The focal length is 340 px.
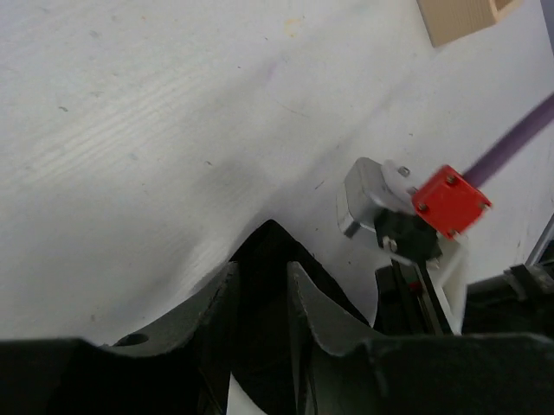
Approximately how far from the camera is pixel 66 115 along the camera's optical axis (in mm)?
160

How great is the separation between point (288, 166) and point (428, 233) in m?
0.12

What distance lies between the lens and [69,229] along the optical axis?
0.536 ft

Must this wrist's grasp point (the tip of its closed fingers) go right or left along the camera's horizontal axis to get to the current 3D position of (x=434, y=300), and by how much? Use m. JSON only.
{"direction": "right", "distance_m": 0.074}

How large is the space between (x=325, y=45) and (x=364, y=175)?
0.14m

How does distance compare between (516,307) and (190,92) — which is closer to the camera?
(516,307)

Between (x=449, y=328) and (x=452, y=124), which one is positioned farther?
(x=452, y=124)

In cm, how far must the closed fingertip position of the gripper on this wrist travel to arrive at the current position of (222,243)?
6.4

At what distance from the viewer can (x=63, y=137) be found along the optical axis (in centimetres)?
16.0

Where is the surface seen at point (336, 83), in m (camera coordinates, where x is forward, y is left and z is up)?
(0.245, -0.039, 0.093)

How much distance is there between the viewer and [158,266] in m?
0.19

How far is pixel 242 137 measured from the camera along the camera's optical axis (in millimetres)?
209

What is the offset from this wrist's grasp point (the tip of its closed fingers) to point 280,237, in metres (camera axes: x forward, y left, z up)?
(0.074, -0.007, 0.007)

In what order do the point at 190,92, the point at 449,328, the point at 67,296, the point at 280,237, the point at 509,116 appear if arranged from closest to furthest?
the point at 449,328
the point at 67,296
the point at 190,92
the point at 280,237
the point at 509,116

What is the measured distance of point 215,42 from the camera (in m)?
0.20

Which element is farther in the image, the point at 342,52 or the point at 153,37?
the point at 342,52

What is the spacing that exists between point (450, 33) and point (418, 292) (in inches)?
9.44

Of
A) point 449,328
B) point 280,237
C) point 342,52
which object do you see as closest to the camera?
point 449,328

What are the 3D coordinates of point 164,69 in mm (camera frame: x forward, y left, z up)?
(182, 65, 77)

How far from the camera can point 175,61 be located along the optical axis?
0.18 m

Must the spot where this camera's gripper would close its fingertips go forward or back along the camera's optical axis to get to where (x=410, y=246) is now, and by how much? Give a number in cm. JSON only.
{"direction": "back", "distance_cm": 2.4}

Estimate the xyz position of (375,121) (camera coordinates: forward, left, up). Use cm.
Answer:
(26.7, -7.4, 7.1)

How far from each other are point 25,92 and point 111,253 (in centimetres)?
8.4

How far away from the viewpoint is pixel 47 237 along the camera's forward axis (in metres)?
0.16

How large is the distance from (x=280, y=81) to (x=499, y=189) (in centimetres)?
29.6

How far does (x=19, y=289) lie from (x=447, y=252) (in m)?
0.19

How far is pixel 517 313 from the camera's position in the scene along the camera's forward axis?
157 millimetres
